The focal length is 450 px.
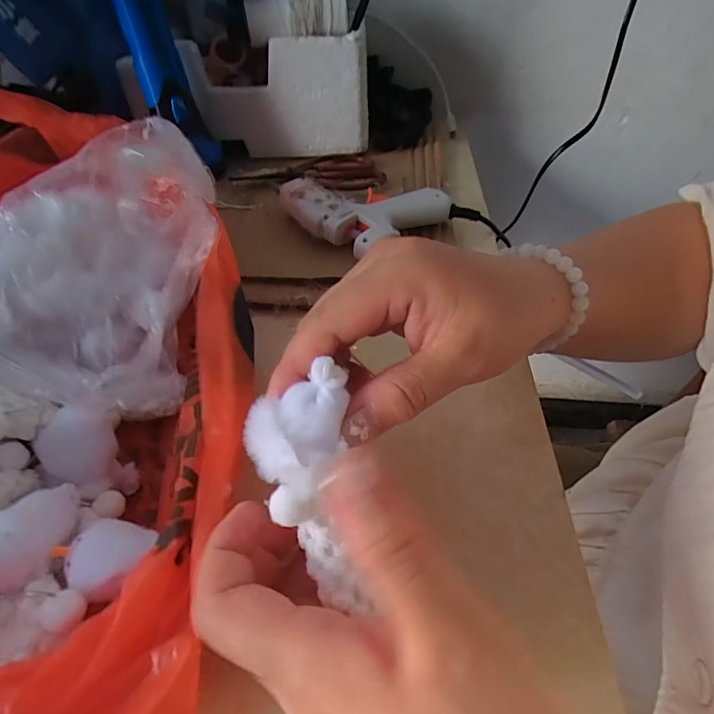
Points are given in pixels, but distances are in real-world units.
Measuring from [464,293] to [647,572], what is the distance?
186 mm

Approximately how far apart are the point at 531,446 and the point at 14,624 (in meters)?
0.242

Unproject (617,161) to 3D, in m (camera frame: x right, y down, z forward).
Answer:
(0.343, -0.258, 0.594)

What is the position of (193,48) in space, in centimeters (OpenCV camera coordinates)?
(-14.6, -27.5, 40.3)

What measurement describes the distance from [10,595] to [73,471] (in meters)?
0.056

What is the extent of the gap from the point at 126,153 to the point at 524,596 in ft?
0.864

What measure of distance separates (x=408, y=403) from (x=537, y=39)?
544 mm

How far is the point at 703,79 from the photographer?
1.712 ft

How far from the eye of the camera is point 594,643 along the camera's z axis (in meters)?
0.193

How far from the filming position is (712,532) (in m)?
0.158

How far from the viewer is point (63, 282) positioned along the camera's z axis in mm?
230

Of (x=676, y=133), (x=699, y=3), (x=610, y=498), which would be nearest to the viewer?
(x=610, y=498)

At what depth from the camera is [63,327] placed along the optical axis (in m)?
0.233

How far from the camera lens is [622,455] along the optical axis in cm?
36.7

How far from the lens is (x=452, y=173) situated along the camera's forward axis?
0.475m

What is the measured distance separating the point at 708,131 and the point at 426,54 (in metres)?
0.367

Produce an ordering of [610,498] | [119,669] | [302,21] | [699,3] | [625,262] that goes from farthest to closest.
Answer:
[699,3] → [302,21] → [610,498] → [625,262] → [119,669]

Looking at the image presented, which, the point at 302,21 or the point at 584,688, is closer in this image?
the point at 584,688

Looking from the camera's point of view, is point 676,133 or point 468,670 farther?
point 676,133

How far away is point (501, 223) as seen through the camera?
0.655 metres

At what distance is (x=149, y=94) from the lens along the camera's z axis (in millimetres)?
383

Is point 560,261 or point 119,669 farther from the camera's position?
point 560,261

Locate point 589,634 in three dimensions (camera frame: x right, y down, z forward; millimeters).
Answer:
(101, 120, 196)
